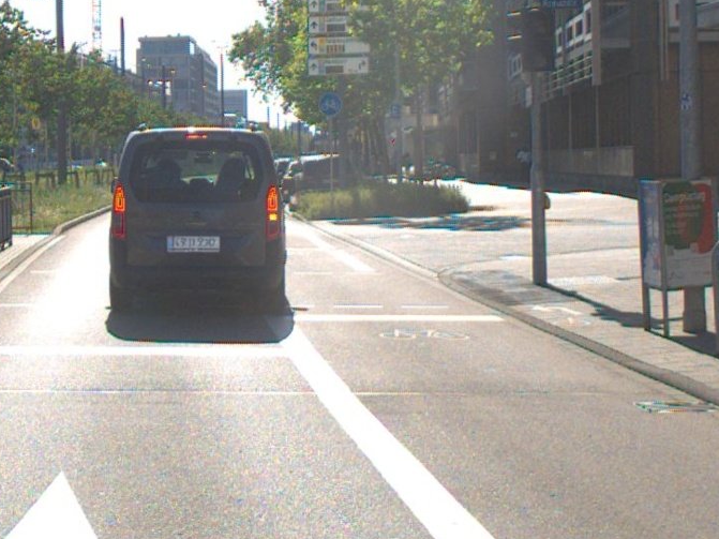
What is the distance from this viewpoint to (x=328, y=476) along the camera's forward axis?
28.1 ft

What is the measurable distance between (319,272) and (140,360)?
10.3 m

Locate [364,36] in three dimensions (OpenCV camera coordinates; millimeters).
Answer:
(143, -5855, 45861)

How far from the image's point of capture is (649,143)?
53858 millimetres

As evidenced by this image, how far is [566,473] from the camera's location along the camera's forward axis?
884cm

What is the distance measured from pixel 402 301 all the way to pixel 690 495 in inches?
413

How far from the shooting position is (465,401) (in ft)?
37.6

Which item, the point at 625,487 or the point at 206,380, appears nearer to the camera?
the point at 625,487

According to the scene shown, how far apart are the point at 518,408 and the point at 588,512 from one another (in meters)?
3.21

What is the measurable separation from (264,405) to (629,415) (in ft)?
7.35

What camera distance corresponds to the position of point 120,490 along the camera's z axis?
8184mm

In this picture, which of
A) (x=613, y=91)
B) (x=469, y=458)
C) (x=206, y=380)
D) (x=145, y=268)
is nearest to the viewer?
(x=469, y=458)

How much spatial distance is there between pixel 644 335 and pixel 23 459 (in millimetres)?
7484

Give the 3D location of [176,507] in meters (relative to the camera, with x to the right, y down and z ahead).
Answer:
(-0.82, 1.01, 7.78)

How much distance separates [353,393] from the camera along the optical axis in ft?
38.3

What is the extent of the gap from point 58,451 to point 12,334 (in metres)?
5.84

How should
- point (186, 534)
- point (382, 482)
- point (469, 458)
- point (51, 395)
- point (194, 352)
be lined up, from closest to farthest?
point (186, 534), point (382, 482), point (469, 458), point (51, 395), point (194, 352)

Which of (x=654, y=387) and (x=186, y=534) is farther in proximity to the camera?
(x=654, y=387)

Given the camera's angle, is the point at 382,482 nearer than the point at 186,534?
No

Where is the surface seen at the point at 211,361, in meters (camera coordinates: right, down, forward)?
(-1.13, 0.68, 13.32)

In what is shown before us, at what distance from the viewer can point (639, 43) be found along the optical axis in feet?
177

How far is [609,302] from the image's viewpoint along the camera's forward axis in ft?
58.9

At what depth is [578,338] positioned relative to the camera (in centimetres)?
1526
